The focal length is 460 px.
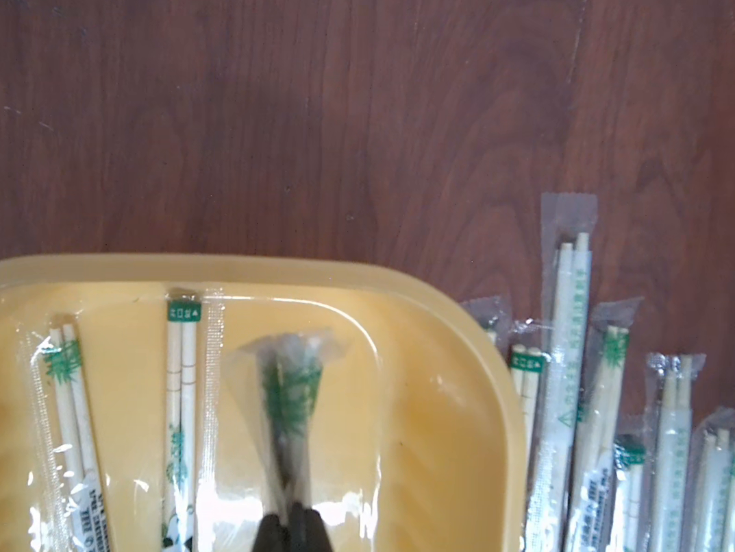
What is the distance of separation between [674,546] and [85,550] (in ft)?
0.806

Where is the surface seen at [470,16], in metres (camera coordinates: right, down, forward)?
(0.037, -0.092, 0.177)

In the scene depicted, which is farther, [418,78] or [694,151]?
[694,151]

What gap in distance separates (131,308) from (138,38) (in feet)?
0.291

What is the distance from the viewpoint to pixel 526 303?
19.8 centimetres

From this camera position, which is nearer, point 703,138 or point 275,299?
point 275,299

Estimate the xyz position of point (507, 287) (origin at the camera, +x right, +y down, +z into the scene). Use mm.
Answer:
(54, 4, 195)

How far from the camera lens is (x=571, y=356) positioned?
0.670ft

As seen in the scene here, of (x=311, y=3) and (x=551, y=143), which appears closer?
(x=311, y=3)

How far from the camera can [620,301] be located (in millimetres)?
208

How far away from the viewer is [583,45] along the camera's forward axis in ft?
0.626

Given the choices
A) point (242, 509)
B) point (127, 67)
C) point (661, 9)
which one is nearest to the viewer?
point (127, 67)

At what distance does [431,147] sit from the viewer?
18.0cm

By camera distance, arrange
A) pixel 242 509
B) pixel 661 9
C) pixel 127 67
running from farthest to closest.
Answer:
pixel 661 9 → pixel 242 509 → pixel 127 67

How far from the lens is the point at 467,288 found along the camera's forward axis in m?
0.190

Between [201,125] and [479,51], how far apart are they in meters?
0.107

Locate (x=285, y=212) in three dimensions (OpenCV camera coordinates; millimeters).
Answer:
(-32, -22, 168)

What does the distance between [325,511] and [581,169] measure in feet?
0.532

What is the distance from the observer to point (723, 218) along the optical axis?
8.51 inches

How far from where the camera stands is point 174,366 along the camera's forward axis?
0.520ft

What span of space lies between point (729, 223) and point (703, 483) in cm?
10.5

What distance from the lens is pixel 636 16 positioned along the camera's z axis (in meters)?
0.195

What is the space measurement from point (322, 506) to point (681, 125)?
20.3 cm
